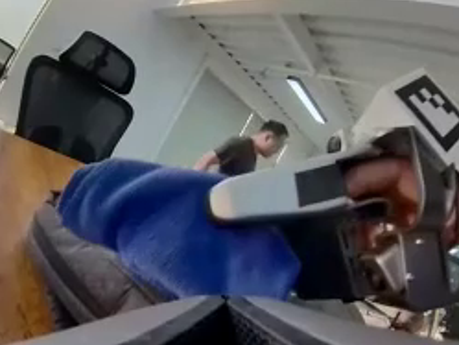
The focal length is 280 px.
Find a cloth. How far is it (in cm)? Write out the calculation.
Position in the image: (137, 209)
Edges: (154, 287), (210, 174)
Size in the image = √((210 − 154)² + (287 − 174)²) = 126 px
Real size ≈ 7.4 cm
Depth = focal length × real size ÷ size in the image = 280 × 7.4 ÷ 126 = 16.4 cm
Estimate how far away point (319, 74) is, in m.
3.084
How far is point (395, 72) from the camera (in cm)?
255.0
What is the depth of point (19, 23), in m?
2.761
